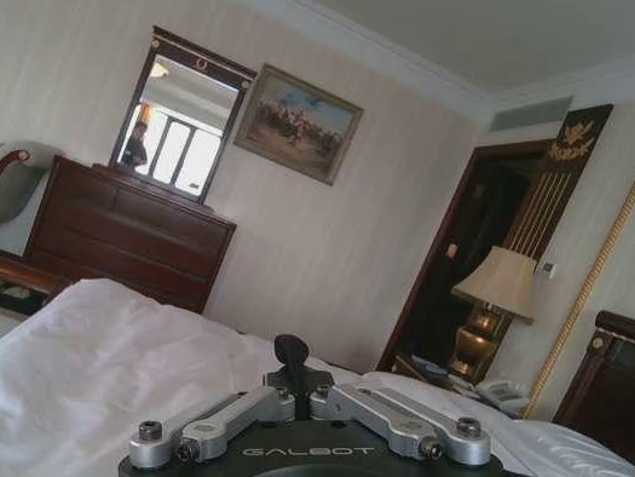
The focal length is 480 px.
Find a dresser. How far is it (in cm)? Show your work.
Position in the image: (105, 224)
Edges: (40, 207), (219, 265)
Apparent span = √((219 - 40)² + (265 - 207)²) = 188 px
Real span ≈ 113.5 cm
Distance from the camera = focal length · real span / apparent span = 480 · 113.5 / 188 = 289.8 cm
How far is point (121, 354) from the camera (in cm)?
106.5
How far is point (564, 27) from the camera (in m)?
2.494
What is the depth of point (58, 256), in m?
2.913
